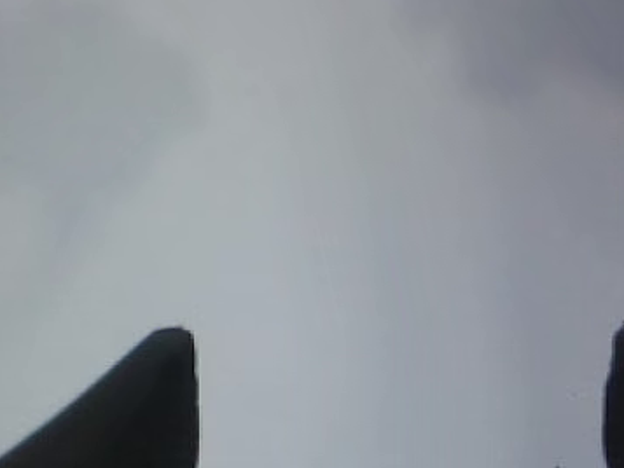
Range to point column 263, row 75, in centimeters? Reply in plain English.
Seen from the camera, point column 263, row 75 lies at a depth of 28.3 cm.
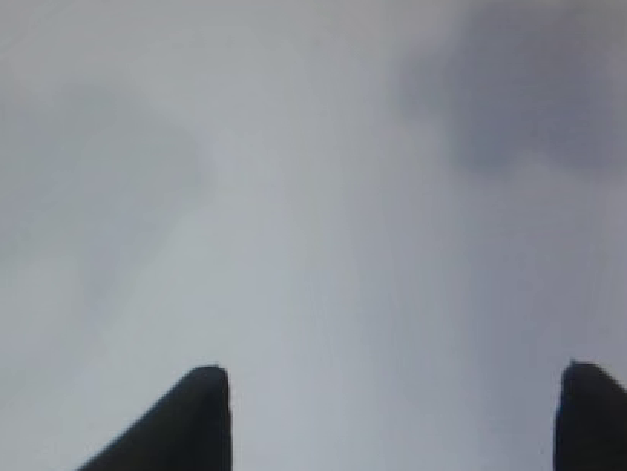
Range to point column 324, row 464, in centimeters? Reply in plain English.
Seen from the camera, point column 324, row 464 lies at a depth of 28.7 cm.
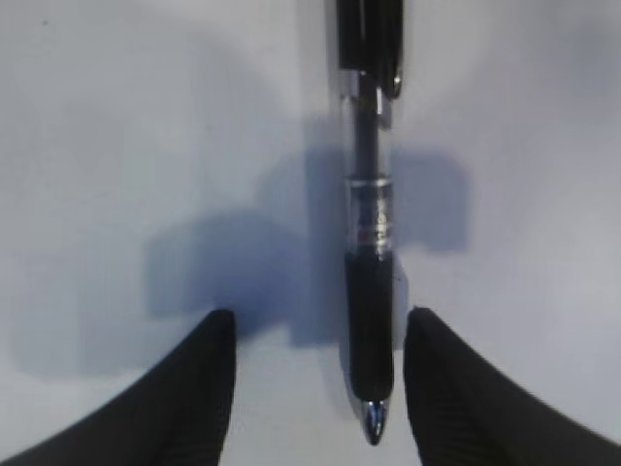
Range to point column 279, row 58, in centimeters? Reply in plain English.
Seen from the camera, point column 279, row 58 lies at a depth of 10.4 cm.
